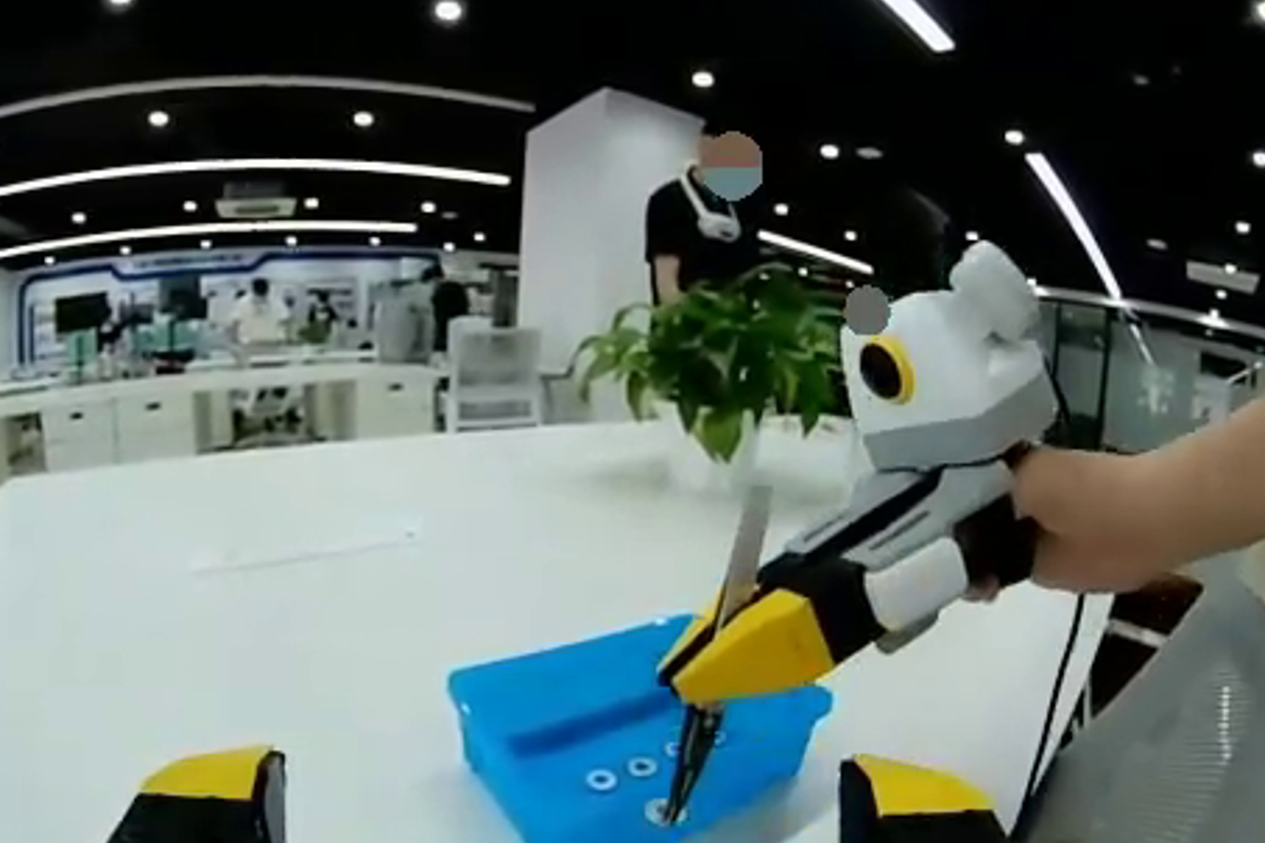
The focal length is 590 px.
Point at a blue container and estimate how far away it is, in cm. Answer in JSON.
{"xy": [571, 727], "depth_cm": 31.7}
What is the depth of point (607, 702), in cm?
33.3
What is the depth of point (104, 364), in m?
4.110
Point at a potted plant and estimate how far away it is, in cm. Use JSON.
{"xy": [744, 350], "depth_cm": 72.7}
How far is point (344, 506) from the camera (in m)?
0.718
